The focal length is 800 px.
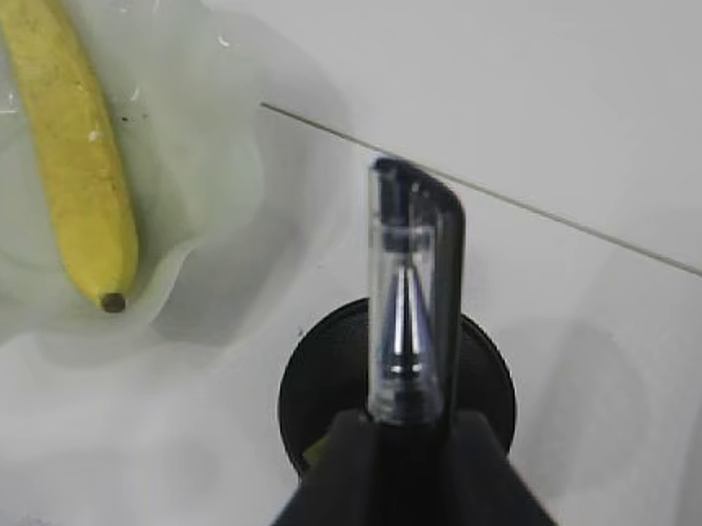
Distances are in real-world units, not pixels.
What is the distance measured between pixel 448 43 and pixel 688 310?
20.8 cm

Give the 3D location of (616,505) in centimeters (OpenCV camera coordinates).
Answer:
(12.1, 11.1, 35.9)

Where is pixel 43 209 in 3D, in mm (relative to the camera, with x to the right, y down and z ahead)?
(-157, -28, 426)

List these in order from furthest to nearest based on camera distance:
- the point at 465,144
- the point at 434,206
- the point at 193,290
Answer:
the point at 465,144 → the point at 193,290 → the point at 434,206

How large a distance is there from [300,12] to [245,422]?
251 millimetres

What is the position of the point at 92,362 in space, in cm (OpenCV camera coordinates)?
(-12.3, 4.7, 39.3)

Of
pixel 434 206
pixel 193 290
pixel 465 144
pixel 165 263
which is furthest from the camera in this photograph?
pixel 465 144

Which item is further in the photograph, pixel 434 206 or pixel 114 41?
pixel 114 41

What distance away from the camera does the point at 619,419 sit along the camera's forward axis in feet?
1.23

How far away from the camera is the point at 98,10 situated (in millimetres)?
436

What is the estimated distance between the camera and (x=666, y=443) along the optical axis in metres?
0.37

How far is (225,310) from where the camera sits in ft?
1.32

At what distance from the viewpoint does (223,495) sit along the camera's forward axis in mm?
364

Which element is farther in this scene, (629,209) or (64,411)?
(629,209)

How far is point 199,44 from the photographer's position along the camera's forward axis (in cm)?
42.3

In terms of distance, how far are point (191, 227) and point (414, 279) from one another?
0.33 meters

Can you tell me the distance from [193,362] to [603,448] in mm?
200

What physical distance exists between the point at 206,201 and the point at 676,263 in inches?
9.81

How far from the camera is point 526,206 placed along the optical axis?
16.86 inches

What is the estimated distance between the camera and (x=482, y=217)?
425 millimetres

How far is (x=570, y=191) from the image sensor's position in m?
0.43

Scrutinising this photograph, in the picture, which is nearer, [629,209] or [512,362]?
[512,362]

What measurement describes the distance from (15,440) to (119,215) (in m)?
0.11
